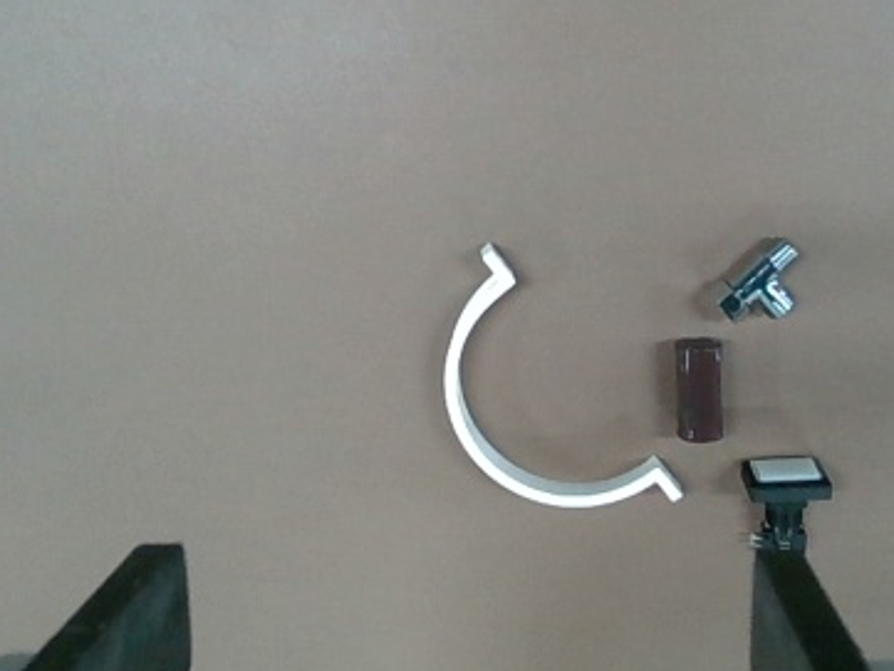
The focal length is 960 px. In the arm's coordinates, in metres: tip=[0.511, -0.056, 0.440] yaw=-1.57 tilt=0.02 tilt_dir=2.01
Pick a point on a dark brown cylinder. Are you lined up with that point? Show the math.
Dark brown cylinder: pixel (702, 422)
Where the gripper would land: (525, 272)
Gap right in the picture ≈ 0.108 m
Gap up in the picture ≈ -0.092 m
Picture right, in the arm's axes = (cos(yaw), sin(yaw)) = (cos(-1.57), sin(-1.57)) = (0.001, -1.000)
Picture up, in the arm's axes = (-sin(yaw), cos(yaw)) = (1.000, 0.001)
Move = gap right × picture right + gap up × picture up = 0.108 × (0.001, -1.000) + (-0.092) × (1.000, 0.001) = (-0.092, -0.108) m
Target = tip + move = (0.511, -0.056) + (-0.092, -0.108) = (0.419, -0.164) m
Distance to move = √((-0.092)² + (-0.108)²) = 0.142 m
Lined up (within 0.02 m)? 0.142 ≥ 0.02, so no
